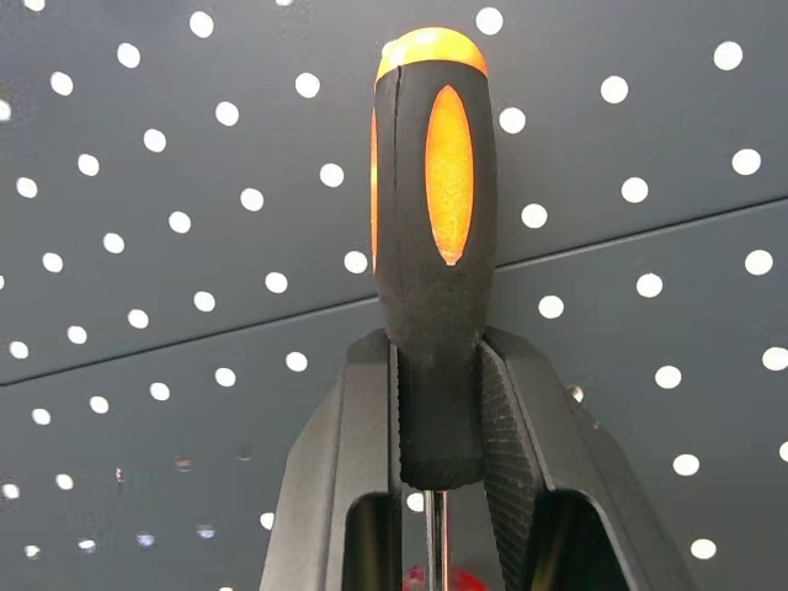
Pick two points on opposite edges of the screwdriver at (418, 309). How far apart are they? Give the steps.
Real size ≈ 1.8 cm
Endpoints: (383, 309), (485, 309)
Apparent size = 485 - 383 = 102 px
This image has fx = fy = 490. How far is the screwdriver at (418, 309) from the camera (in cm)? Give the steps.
Depth = focal length * real size / apparent size = 490 * 1.8 / 102 = 8.6 cm
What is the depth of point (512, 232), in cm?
12.9
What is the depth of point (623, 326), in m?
0.13
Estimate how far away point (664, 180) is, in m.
0.12
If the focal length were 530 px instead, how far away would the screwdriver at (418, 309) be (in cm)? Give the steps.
Depth = focal length * real size / apparent size = 530 * 1.8 / 102 = 9.4 cm
